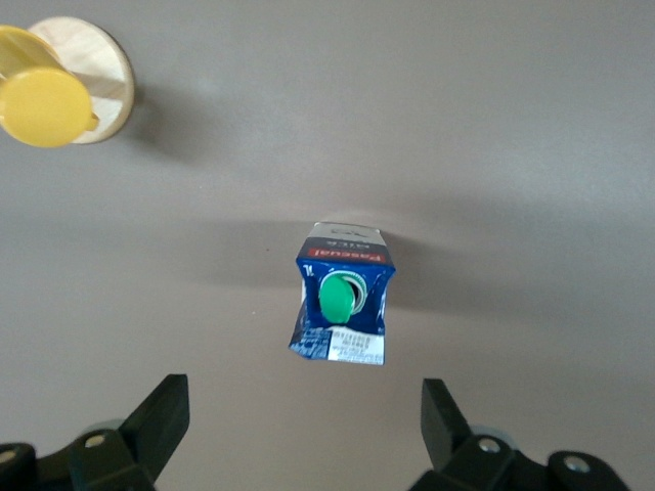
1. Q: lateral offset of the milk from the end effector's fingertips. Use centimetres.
1.9 centimeters to the right.
